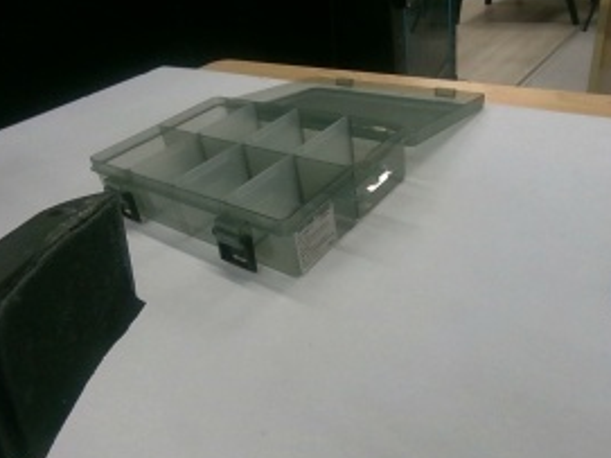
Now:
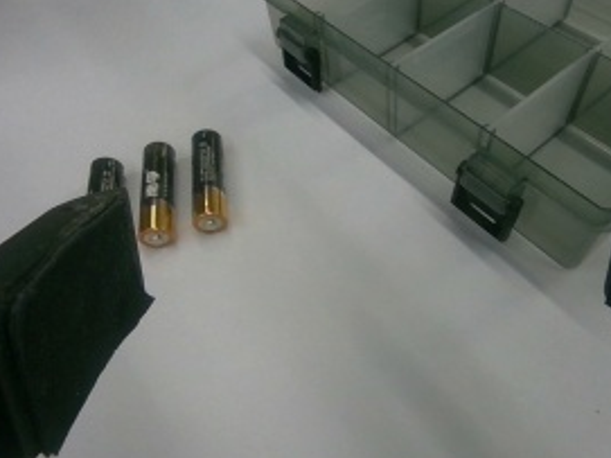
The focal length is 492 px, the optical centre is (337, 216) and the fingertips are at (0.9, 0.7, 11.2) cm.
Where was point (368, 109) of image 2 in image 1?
[173, 225]
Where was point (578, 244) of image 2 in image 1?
[295, 260]
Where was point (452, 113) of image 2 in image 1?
[200, 199]
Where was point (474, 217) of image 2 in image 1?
[236, 263]
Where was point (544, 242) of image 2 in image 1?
[279, 266]
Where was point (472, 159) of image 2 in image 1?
[216, 220]
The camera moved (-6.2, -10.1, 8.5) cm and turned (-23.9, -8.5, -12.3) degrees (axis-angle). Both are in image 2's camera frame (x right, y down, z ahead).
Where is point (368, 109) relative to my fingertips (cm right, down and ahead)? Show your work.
Same point in image 1: (173, 225)
Lens distortion: small
Corrected for the turn = (173, 225) rotated by (23.9, 8.5, 12.3) degrees = (265, -17)
Shift in y = -17 - 109 = -126 px
Pixels from centre = -17 - 216 = -233 px
Depth = (focal length × move down - pixels from centre × move ahead) / shift = (492 × (-10.1) - (-233) × 8.5) / (-126) = (-4969.2 - (-1980.5)) / (-126) = -2988.7 / (-126) = 23.7 cm
Right of the camera = (x - centre x) × depth / focal length = (368 - 337) × 23.7 / 492 = 1.5 cm
Down from the camera = (y - centre y) × depth / focal length = (109 - 216) × 23.7 / 492 = -5.2 cm
Offset = (right, down, depth) - fingertips = (1.5, -5.2, 23.7) - (0.9, 0.7, 11.2) = (0.6, -5.9, 12.5) cm
Is that point where the fingertips would close? no
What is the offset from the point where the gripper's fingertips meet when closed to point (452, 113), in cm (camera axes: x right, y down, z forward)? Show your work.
Same point in image 1: (200, 199)
Lens distortion: small
Corrected for the turn = (200, 199) rotated by (23.9, 8.5, 12.3) degrees = (296, -42)
Shift in x = 296 - 452 = -156 px
Pixels from centre = 296 - 337 = -41 px
Depth = (focal length × move right - pixels from centre × move ahead) / shift = (492 × (-6.2) - (-41) × 8.5) / (-156) = (-3050.4 - (-348.5)) / (-156) = -2701.9 / (-156) = 17.3 cm
Right of the camera = (x - centre x) × depth / focal length = (452 - 337) × 17.3 / 492 = 4.0 cm
Down from the camera = (y - centre y) × depth / focal length = (113 - 216) × 17.3 / 492 = -3.6 cm
Offset = (right, down, depth) - fingertips = (4.0, -3.6, 17.3) - (0.9, 0.7, 11.2) = (3.1, -4.3, 6.1) cm
Is that point where the fingertips would close? no
